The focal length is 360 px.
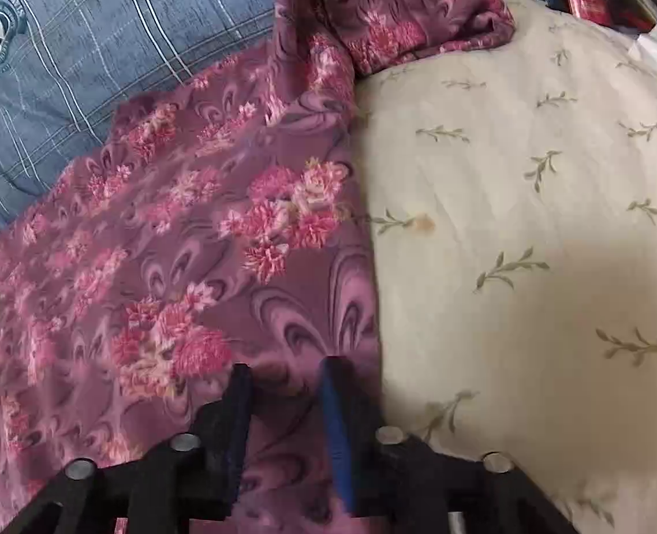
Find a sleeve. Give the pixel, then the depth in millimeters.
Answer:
(399, 4), 201 millimeters

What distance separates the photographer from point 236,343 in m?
0.128

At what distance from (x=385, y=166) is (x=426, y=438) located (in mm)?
114

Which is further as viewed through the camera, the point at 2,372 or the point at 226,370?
the point at 2,372

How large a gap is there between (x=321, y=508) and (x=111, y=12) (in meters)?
0.460

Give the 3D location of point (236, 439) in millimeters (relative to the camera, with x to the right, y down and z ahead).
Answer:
(-22, 43, 79)

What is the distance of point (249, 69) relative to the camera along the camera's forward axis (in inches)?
9.75

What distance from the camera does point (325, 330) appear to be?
0.119 m

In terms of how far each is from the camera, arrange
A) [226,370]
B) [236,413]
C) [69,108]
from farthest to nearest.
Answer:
[69,108] > [226,370] > [236,413]

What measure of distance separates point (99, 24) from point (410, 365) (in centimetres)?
44.6

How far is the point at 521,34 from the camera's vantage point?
182 millimetres

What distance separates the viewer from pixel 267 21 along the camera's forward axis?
0.274 meters

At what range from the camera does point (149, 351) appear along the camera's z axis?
0.144m

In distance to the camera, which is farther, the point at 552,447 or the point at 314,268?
the point at 314,268

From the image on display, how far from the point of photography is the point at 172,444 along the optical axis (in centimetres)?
7.0

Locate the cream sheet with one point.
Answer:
(566, 234)

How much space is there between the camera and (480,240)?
0.117 meters

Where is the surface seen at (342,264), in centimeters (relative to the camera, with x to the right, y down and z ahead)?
(0.5, -0.1, 13.0)

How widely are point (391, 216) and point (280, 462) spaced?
9.8 centimetres
